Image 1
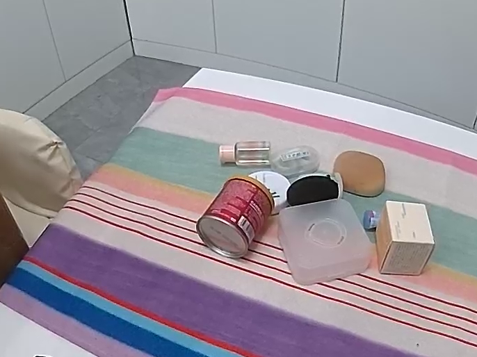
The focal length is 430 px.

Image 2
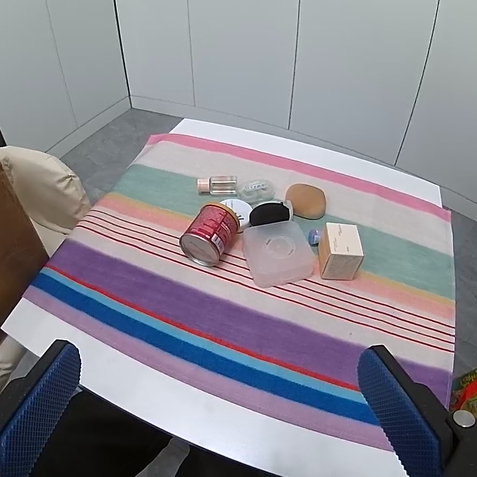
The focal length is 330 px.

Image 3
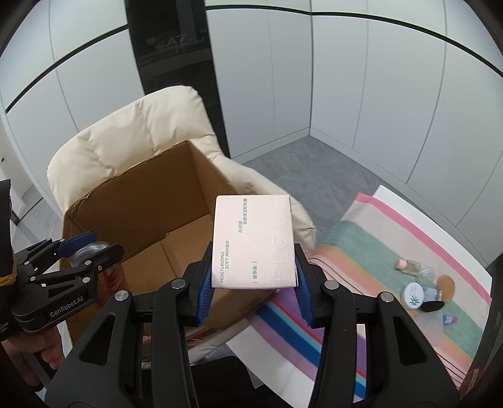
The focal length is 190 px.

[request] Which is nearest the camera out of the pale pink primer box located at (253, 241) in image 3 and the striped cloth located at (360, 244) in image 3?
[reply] The pale pink primer box
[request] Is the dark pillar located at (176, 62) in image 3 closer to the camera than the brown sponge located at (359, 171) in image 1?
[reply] No
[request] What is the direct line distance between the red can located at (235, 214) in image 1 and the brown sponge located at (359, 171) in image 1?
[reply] 6.9 inches
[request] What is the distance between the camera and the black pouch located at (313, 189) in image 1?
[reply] 17.0 inches
